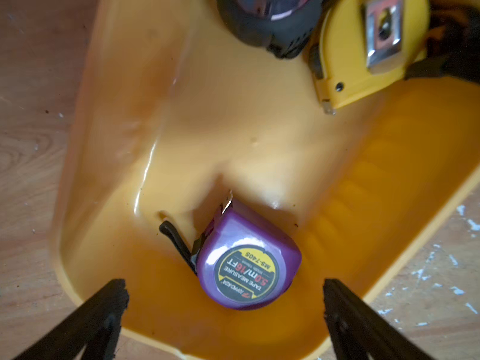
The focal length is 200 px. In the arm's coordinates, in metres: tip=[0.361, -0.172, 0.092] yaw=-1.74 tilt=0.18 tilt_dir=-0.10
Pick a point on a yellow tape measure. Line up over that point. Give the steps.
Yellow tape measure: pixel (367, 52)
Going straight down, the gripper lands at: (220, 236)
Offset right in the picture ≈ 0.081 m
Offset up in the picture ≈ 0.105 m
Picture right, in the arm's axes = (cos(yaw), sin(yaw)) = (cos(-1.74), sin(-1.74)) = (-0.168, -0.986)
Picture up, in the arm's axes = (-sin(yaw), cos(yaw)) = (0.986, -0.168)
Move = offset right × picture right + offset up × picture up = 0.081 × (-0.168, -0.986) + 0.105 × (0.986, -0.168) = (0.090, -0.098) m
Target = tip + move = (0.361, -0.172) + (0.090, -0.098) = (0.451, -0.270) m
Distance to move = √(0.090² + (-0.098)²) = 0.133 m
Lined up already (within 0.02 m)? 0.133 ≥ 0.02, so no
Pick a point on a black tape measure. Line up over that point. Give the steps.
Black tape measure: pixel (270, 19)
Going straight down, the gripper lands at: (220, 236)
Offset right in the picture ≈ 0.024 m
Offset up in the picture ≈ 0.116 m
Picture right, in the arm's axes = (cos(yaw), sin(yaw)) = (cos(-1.74), sin(-1.74)) = (-0.168, -0.986)
Picture up, in the arm's axes = (-sin(yaw), cos(yaw)) = (0.986, -0.168)
Move = offset right × picture right + offset up × picture up = 0.024 × (-0.168, -0.986) + 0.116 × (0.986, -0.168) = (0.110, -0.043) m
Target = tip + move = (0.361, -0.172) + (0.110, -0.043) = (0.471, -0.215) m
Distance to move = √(0.110² + (-0.043)²) = 0.118 m
Lined up already (within 0.02 m)? 0.118 ≥ 0.02, so no
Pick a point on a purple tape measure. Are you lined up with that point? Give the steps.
Purple tape measure: pixel (244, 268)
Going straight down, the gripper lands at: (220, 236)
Offset right in the picture ≈ 0.017 m
Offset up in the picture ≈ -0.023 m
Picture right, in the arm's axes = (cos(yaw), sin(yaw)) = (cos(-1.74), sin(-1.74)) = (-0.168, -0.986)
Picture up, in the arm's axes = (-sin(yaw), cos(yaw)) = (0.986, -0.168)
Move = offset right × picture right + offset up × picture up = 0.017 × (-0.168, -0.986) + (-0.023) × (0.986, -0.168) = (-0.026, -0.013) m
Target = tip + move = (0.361, -0.172) + (-0.026, -0.013) = (0.335, -0.185) m
Distance to move = √((-0.026)² + (-0.013)²) = 0.029 m
Lined up (within 0.02 m)? 0.029 ≥ 0.02, so no
